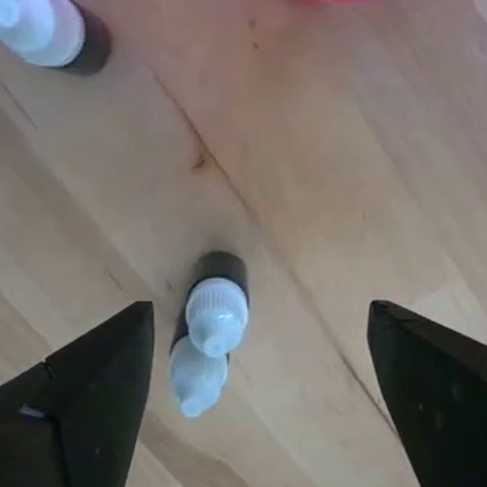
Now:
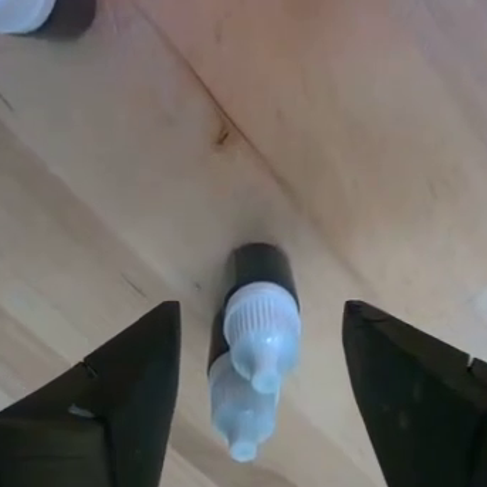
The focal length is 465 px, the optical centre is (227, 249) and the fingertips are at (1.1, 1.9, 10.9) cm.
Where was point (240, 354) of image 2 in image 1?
[195, 326]
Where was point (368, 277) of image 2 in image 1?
[309, 285]
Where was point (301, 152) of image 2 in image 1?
[262, 181]
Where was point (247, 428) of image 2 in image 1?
[198, 390]
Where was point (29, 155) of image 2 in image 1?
[40, 163]
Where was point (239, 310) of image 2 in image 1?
[199, 296]
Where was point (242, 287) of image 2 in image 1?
[204, 280]
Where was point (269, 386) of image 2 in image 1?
[216, 351]
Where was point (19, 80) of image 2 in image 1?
[42, 102]
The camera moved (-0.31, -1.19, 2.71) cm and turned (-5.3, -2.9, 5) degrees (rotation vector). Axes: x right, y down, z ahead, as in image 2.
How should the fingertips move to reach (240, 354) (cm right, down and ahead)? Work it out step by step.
Match in image 1: (195, 326)
Lens distortion: small
Without the rotation = (195, 326) rotated by (5.3, 2.9, -5) degrees = (224, 284)
Disparity in y = 284 − 354 = -70 px
Pixels from centre = 284 − 249 = 35 px
Depth = (focal length × move down − pixels from centre × move ahead) ÷ disparity = (465 × (-1.19) − 35 × 2.71) ÷ (-70) = (-553.35 − 94.85) ÷ (-70) = -648.2 ÷ (-70) = 9.3 cm
Right of the camera = (x − centre x) × depth ÷ focal length = (240 − 227) × 9.3 ÷ 465 = 0.3 cm
Down from the camera = (y − centre y) × depth ÷ focal length = (354 − 249) × 9.3 ÷ 465 = 2.1 cm
From the fingertips = (right, down, depth) − fingertips = (0.3, 2.1, 9.3) − (1.1, 1.9, 10.9) = (-0.8, 0.2, -1.6) cm
Would the fingertips close on that exact spot? yes
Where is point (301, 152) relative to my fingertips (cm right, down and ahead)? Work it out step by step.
Match in image 1: (262, 181)
Lens distortion: small
Without the rotation = (262, 181) rotated by (5.3, 2.9, -5) degrees = (279, 132)
Disparity in x = 279 − 301 = -22 px
Pixels from centre = 279 − 227 = 52 px
Depth = (focal length × move right − pixels from centre × move ahead) ÷ disparity = (465 × (-0.31) − 52 × 2.71) ÷ (-22) = (-144.15 − 140.92) ÷ (-22) = -285.07 ÷ (-22) = 13.0 cm
Right of the camera = (x − centre x) × depth ÷ focal length = (301 − 227) × 13.0 ÷ 465 = 2.1 cm
Down from the camera = (y − centre y) × depth ÷ focal length = (152 − 249) × 13.0 ÷ 465 = -2.7 cm
From the fingertips = (right, down, depth) − fingertips = (2.1, -2.7, 13.0) − (1.1, 1.9, 10.9) = (1.0, -4.6, 2.1) cm
Would the fingertips close on that exact spot? no
